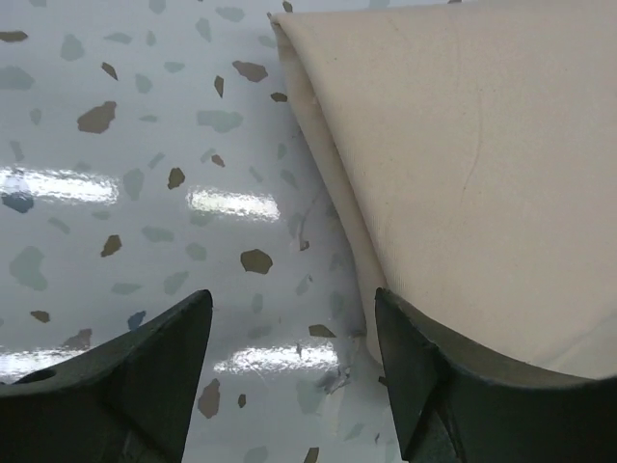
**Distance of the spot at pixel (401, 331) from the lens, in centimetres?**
Looks like 11.0 cm.

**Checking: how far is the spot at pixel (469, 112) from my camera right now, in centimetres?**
Its depth is about 19.3 cm.

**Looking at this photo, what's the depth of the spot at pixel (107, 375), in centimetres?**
That's 7.3 cm.

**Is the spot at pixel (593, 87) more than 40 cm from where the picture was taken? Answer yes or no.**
no

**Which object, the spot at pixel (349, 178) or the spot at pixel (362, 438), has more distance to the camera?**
The spot at pixel (362, 438) lies farther out.

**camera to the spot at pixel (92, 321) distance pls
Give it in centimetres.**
That's 18.8 cm.

